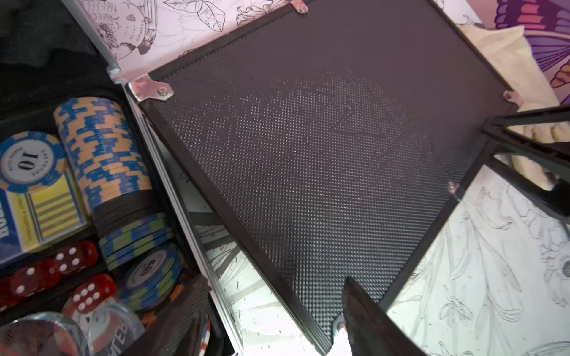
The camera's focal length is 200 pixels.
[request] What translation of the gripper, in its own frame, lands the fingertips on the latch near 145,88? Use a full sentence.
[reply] For the tool tip to get to the latch near 145,88, move it 0.079 meters left, 0.077 meters up and 0.069 meters forward.
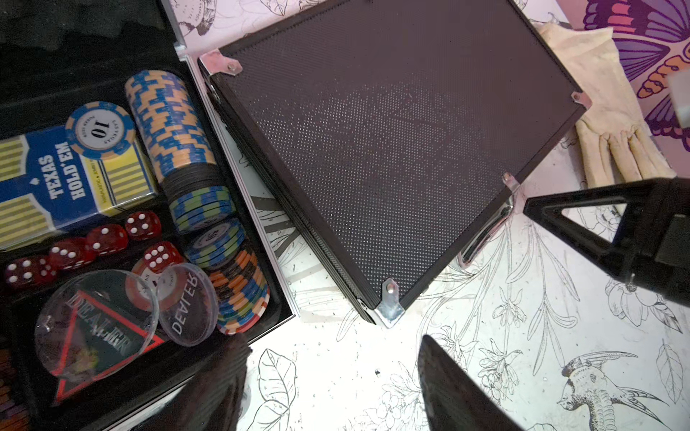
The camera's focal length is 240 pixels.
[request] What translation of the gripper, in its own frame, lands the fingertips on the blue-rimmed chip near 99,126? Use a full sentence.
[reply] For the tool tip to get to the blue-rimmed chip near 99,126, move it 0.157 meters left, 0.062 meters up and 0.107 meters forward.
